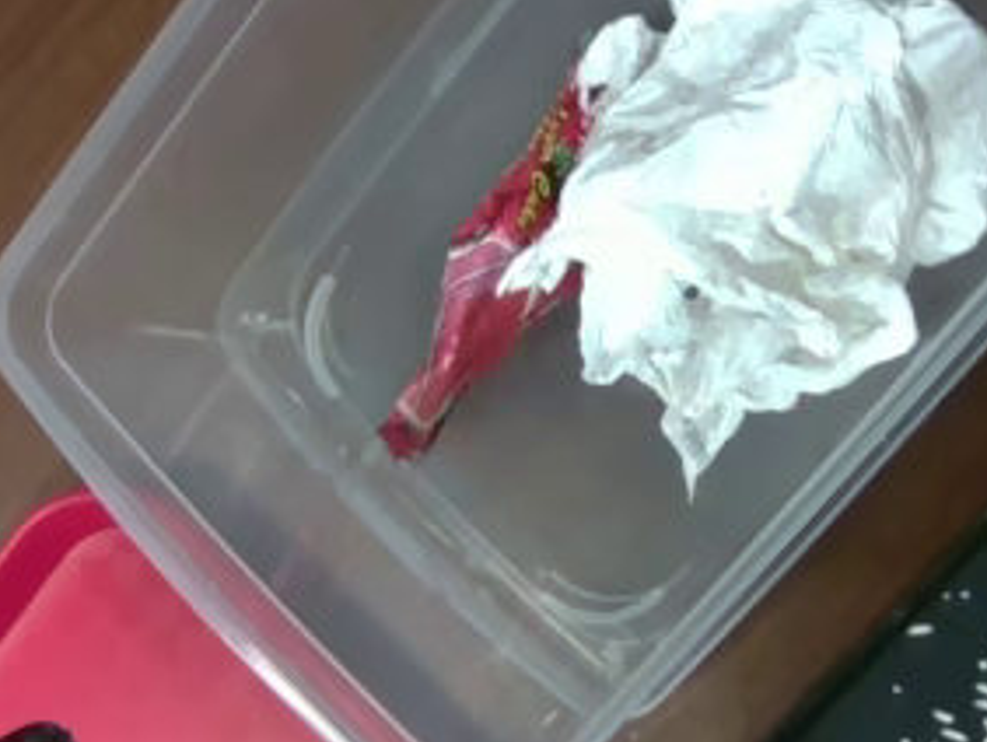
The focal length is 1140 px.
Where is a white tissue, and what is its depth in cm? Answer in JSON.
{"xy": [792, 173], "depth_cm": 29.3}
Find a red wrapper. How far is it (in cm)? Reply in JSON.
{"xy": [488, 320], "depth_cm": 32.9}
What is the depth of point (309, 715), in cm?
24.3
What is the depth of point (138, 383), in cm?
29.7
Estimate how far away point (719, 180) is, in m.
0.296
